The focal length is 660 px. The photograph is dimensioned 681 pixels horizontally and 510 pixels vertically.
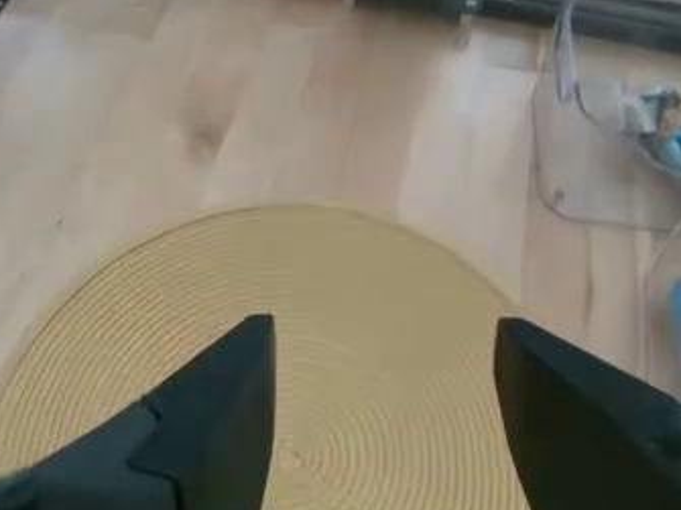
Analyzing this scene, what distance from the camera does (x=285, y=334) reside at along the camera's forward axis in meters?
0.427

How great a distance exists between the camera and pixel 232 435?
0.077m

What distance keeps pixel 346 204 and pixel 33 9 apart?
337 millimetres

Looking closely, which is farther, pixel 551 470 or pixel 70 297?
pixel 70 297

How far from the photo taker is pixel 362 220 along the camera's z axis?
0.473 metres

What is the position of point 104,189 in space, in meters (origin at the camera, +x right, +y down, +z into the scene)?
(-0.173, -0.048, 0.477)

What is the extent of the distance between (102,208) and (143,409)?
0.427 m

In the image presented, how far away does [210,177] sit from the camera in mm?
487

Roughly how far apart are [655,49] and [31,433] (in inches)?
22.67

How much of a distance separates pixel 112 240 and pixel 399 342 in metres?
0.210

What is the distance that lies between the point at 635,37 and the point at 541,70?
9.6 cm

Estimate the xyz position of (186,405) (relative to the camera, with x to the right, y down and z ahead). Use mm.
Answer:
(-17, 17, 73)

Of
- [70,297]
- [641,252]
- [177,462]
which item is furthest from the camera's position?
[641,252]

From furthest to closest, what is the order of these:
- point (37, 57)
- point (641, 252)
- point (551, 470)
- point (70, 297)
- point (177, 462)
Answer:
point (37, 57)
point (641, 252)
point (70, 297)
point (551, 470)
point (177, 462)

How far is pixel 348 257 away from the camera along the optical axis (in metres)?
0.457

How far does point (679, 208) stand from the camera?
1.618 ft

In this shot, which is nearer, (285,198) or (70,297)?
(70,297)

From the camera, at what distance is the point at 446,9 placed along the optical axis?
0.570 m

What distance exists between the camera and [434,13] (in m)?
0.582

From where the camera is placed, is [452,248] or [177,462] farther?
[452,248]

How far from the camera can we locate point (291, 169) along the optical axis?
495 mm

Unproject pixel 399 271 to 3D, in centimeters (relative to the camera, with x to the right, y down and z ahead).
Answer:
(4.0, 1.1, 45.4)

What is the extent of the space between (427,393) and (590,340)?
119 mm
